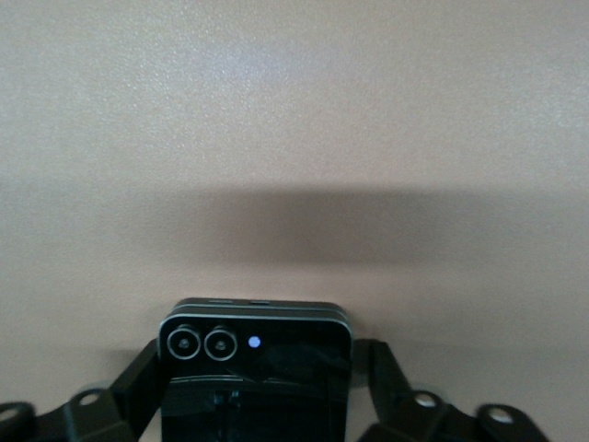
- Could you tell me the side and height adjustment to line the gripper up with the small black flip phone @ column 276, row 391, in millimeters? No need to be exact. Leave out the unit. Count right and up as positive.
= 3, -1
